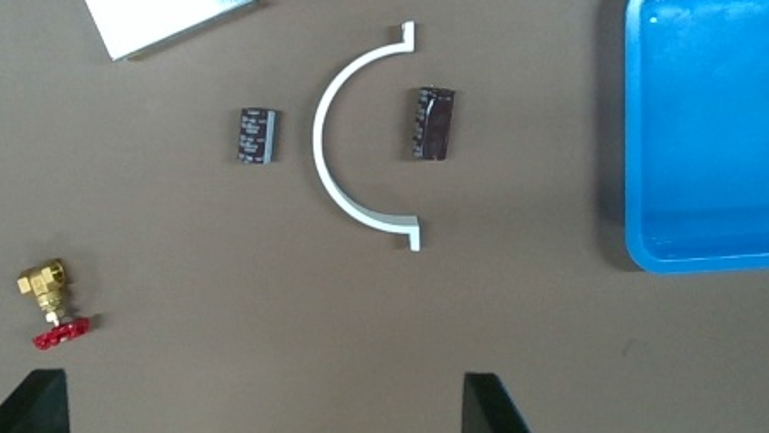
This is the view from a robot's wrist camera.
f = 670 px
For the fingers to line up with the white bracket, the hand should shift 8.2 cm to the right.
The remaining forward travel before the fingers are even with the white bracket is 43.2 cm.
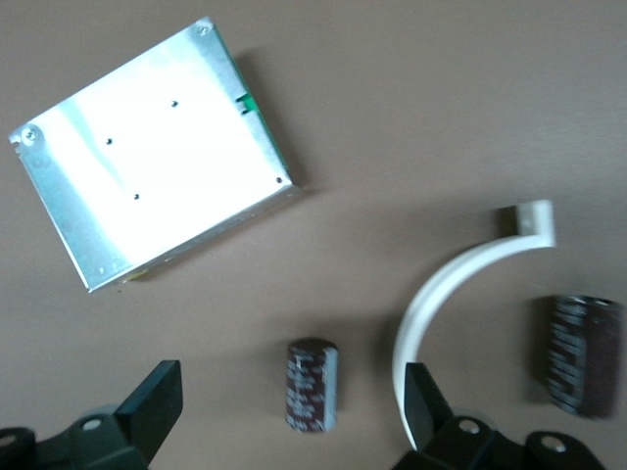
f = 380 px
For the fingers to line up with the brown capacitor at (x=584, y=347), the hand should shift 15.3 cm to the right.
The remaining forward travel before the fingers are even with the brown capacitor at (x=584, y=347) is 3.6 cm.
